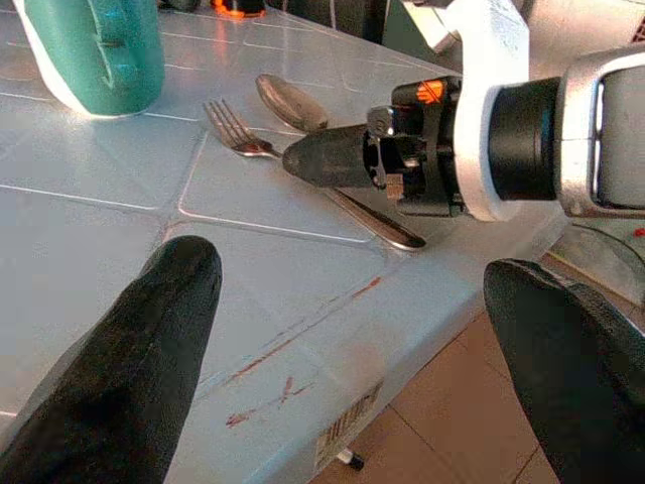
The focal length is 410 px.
Q: Tell me if the surface at column 164, row 256 is nearer to the camera than 3.5 cm.
A: nope
Q: How far is the surface at column 164, row 256 from the surface at column 72, row 80? Answer in a sentence.
A: The distance separating the surface at column 164, row 256 and the surface at column 72, row 80 is roughly 21.9 cm.
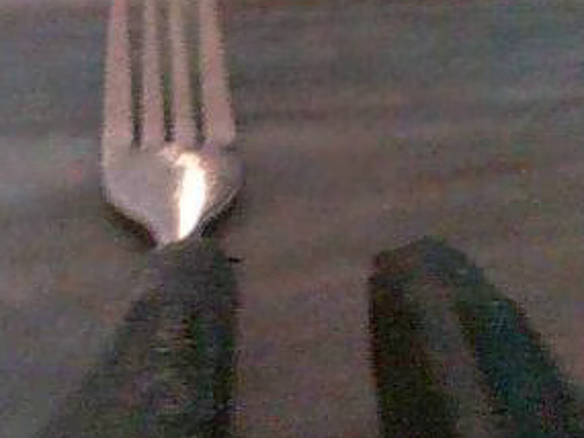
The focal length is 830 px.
Q: Tell me if the surface at column 357, row 215 is nearer to the camera than 9 cm.
A: nope
Q: How far is the surface at column 416, row 109 from the surface at column 572, row 260? Answer in a sentence.
A: The distance separating the surface at column 416, row 109 and the surface at column 572, row 260 is roughly 3.9 cm.
